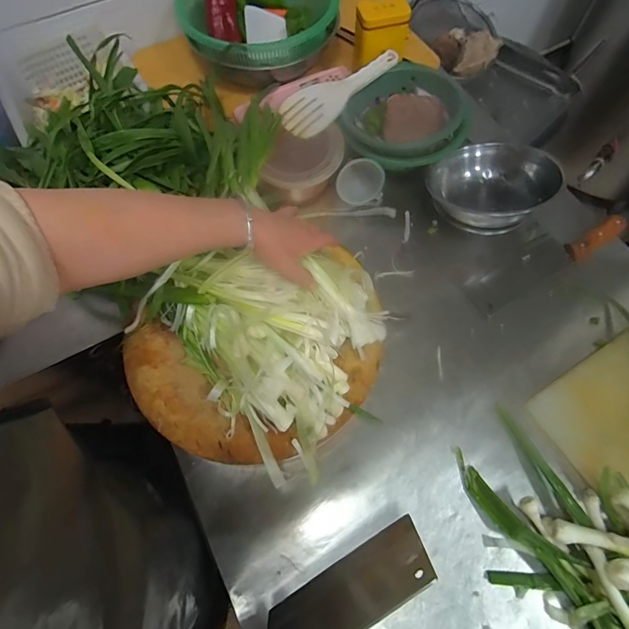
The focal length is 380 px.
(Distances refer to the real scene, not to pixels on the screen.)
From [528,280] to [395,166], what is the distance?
0.296m

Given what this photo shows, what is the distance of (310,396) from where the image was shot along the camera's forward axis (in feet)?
1.575

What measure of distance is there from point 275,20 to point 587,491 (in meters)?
0.961

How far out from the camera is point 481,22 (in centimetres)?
107.3

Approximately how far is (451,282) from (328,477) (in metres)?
0.361

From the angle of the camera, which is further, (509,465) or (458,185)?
(458,185)

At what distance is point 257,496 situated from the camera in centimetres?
51.9

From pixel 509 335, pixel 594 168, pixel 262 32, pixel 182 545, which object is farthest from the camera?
pixel 594 168

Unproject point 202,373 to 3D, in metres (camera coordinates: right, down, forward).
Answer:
(-0.150, 0.079, 0.513)

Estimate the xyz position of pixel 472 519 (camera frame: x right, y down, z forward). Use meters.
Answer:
(0.207, 0.269, 0.502)

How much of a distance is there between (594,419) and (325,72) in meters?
0.765

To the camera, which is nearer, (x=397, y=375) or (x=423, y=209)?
(x=397, y=375)

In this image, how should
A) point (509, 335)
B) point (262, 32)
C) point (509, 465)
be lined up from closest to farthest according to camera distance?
point (509, 465) < point (509, 335) < point (262, 32)

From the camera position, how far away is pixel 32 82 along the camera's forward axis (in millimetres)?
772

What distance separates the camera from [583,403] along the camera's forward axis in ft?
1.748

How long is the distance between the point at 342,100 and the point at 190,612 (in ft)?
2.511

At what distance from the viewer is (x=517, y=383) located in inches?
22.28

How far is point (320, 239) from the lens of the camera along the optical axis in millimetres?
488

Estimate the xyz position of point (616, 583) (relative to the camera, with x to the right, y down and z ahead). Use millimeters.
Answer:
(325, 290, 413)

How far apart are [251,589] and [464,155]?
2.408 ft

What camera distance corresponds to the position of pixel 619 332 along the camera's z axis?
59.0cm

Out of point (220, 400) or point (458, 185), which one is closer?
point (220, 400)

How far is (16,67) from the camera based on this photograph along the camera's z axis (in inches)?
29.50
